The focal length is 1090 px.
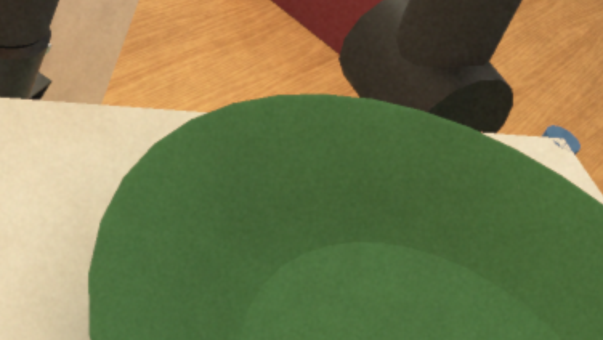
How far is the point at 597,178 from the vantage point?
8.778 feet

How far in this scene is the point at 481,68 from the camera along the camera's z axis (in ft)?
2.907

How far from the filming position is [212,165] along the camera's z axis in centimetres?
30.5

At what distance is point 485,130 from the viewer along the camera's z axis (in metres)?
0.932

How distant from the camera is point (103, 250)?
25.8 centimetres
